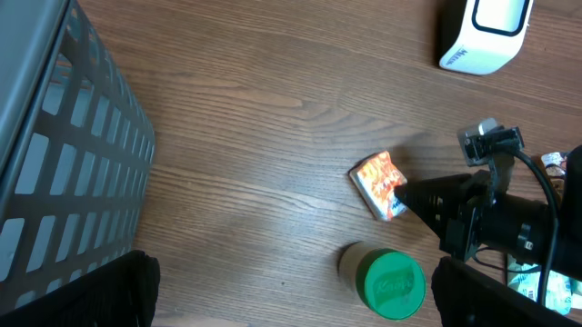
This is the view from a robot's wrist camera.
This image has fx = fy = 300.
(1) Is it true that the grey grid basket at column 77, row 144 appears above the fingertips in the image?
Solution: Yes.
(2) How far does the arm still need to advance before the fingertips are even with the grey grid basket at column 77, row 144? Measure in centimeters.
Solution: Roughly 7.3 cm ahead of the tips.
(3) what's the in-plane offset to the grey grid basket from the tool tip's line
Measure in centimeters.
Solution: The move is 11.3 cm left and 1.3 cm up.
